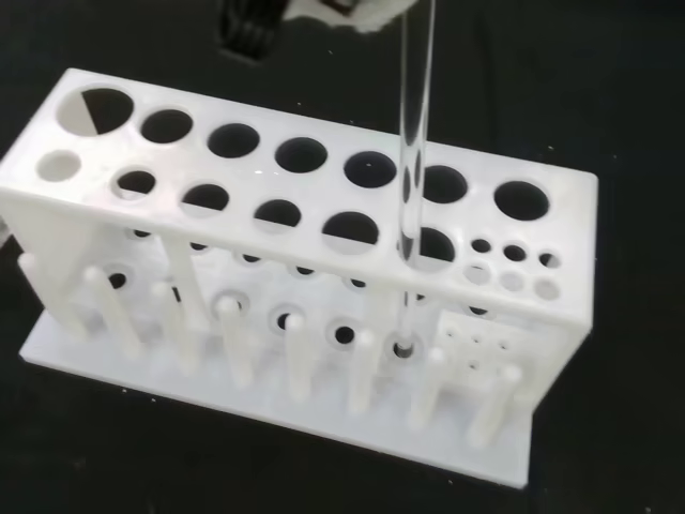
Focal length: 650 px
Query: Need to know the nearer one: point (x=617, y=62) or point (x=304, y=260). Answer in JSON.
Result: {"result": "point (x=304, y=260)"}
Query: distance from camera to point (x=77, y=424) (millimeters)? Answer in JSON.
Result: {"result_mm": 288}
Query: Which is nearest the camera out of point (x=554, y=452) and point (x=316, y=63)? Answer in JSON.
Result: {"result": "point (x=554, y=452)"}
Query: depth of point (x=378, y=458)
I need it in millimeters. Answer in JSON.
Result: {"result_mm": 282}
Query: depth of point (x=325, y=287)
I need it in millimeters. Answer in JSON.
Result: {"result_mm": 323}
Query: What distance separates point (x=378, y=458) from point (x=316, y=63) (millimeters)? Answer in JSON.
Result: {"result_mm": 257}
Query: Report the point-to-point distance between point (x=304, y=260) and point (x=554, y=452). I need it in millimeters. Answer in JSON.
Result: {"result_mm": 145}
